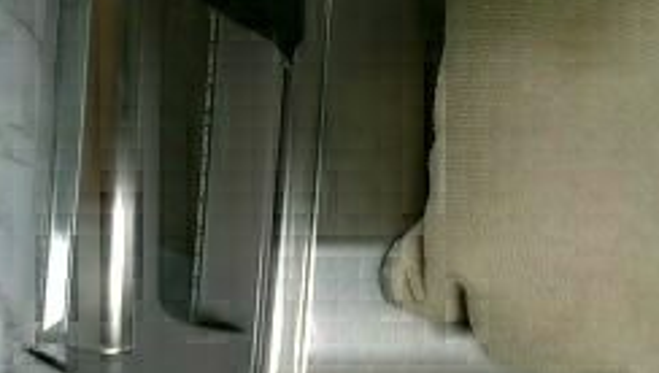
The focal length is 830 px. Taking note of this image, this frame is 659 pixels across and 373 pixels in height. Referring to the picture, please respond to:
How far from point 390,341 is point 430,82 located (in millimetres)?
91

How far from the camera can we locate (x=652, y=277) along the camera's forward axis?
248mm

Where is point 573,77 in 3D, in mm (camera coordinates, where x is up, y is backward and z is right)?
(33, -256, 75)

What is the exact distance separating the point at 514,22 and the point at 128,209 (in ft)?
0.431

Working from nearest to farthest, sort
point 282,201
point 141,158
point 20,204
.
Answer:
point 141,158 → point 282,201 → point 20,204

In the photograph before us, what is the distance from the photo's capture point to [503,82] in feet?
0.856

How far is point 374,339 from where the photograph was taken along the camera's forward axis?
28.0cm

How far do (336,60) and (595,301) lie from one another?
11.2cm

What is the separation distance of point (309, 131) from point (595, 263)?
0.323 ft

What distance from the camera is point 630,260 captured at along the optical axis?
24.7cm

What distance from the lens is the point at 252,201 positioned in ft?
0.880

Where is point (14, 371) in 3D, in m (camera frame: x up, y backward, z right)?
(-0.087, -0.392, -0.148)

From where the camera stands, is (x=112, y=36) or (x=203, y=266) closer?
(x=112, y=36)

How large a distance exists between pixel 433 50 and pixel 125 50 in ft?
0.369

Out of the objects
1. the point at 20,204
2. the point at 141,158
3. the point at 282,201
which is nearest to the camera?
the point at 141,158

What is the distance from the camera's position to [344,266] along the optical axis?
27.5cm

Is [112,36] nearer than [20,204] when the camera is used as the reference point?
Yes

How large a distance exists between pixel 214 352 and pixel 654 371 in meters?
0.132

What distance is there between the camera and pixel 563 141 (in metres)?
0.253

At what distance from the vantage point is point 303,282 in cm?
27.0

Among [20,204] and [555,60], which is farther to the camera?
[20,204]

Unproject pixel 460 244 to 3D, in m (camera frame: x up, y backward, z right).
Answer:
(-0.018, -0.259, 0.041)

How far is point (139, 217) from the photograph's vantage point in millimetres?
227
